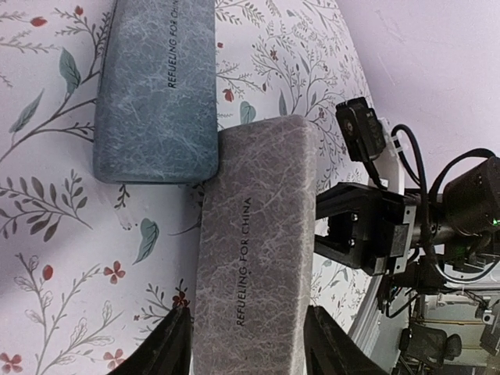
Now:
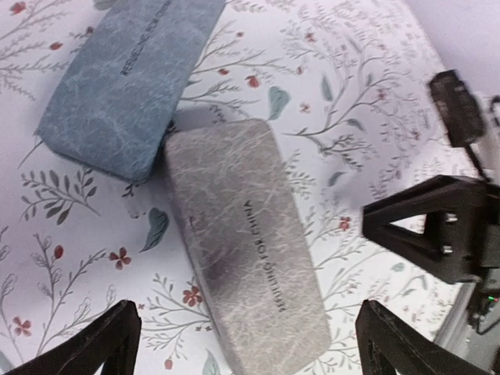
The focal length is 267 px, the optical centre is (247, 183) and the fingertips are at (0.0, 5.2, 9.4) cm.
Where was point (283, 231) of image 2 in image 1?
[271, 243]
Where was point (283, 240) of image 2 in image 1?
[268, 253]
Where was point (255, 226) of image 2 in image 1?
[246, 225]
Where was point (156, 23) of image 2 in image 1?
[175, 25]
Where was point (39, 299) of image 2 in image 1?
[29, 328]
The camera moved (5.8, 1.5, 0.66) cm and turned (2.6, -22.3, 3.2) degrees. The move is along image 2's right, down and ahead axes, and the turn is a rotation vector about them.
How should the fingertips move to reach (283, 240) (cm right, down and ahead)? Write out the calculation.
In image 1: (268, 253)
Lens distortion: small
Without the rotation = (268, 253) rotated by (-2.6, 22.3, -3.2) degrees = (388, 271)
Disparity in x = 388 − 283 = 105 px
Pixels from centre = 388 − 247 = 141 px
Depth = (focal length × move right − pixels from centre × move ahead) ÷ disparity = (267 × 5.8 − 141 × 0.66) ÷ 105 = (1548.6 − 93.06) ÷ 105 = 1455.54 ÷ 105 = 13.9 cm
Right of the camera = (x − centre x) × depth ÷ focal length = (283 − 247) × 13.9 ÷ 267 = 1.9 cm
Down from the camera = (y − centre y) × depth ÷ focal length = (240 − 183) × 13.9 ÷ 267 = 3.0 cm
From the fingertips = (right, down, depth) − fingertips = (1.9, 3.0, 13.9) − (0.0, 5.2, 9.4) = (1.9, -2.2, 4.5) cm
Between the fingers? no
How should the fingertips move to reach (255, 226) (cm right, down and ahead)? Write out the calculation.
In image 1: (246, 225)
Lens distortion: small
Without the rotation = (246, 225) rotated by (-2.6, 22.3, -3.2) degrees = (359, 239)
Disparity in x = 359 − 255 = 104 px
Pixels from centre = 359 − 247 = 112 px
Depth = (focal length × move right − pixels from centre × move ahead) ÷ disparity = (267 × 5.8 − 112 × 0.66) ÷ 104 = (1548.6 − 73.92) ÷ 104 = 1474.68 ÷ 104 = 14.2 cm
Right of the camera = (x − centre x) × depth ÷ focal length = (255 − 247) × 14.2 ÷ 267 = 0.4 cm
Down from the camera = (y − centre y) × depth ÷ focal length = (226 − 183) × 14.2 ÷ 267 = 2.3 cm
From the fingertips = (right, down, depth) − fingertips = (0.4, 2.3, 14.2) − (0.0, 5.2, 9.4) = (0.4, -2.9, 4.8) cm
Between the fingers? no
